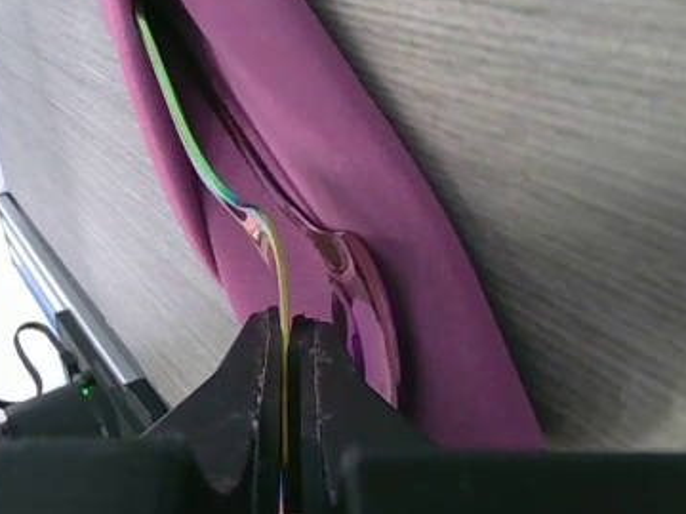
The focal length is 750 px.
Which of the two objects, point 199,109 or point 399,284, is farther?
point 199,109

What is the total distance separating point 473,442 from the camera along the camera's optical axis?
14.2 centimetres

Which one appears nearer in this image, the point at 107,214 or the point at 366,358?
the point at 366,358

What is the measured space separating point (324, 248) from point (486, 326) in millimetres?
39

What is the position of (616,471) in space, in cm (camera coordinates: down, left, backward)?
(1.0, -1.2, -3.4)

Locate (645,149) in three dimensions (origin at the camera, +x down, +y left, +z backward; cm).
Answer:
(-1.5, -4.2, -10.6)

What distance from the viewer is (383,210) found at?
5.78 inches

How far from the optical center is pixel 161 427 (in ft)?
0.291

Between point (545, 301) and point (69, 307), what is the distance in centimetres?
47.0

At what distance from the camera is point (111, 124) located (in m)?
0.312

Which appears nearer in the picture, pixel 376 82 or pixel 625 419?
pixel 625 419

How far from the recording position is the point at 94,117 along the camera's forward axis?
33.1 cm

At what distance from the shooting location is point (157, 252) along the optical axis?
1.032 ft

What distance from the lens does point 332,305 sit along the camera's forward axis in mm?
162

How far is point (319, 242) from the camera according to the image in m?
0.159

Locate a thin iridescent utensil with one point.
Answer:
(282, 296)

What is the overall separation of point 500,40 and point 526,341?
0.054 metres

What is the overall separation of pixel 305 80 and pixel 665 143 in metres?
0.074
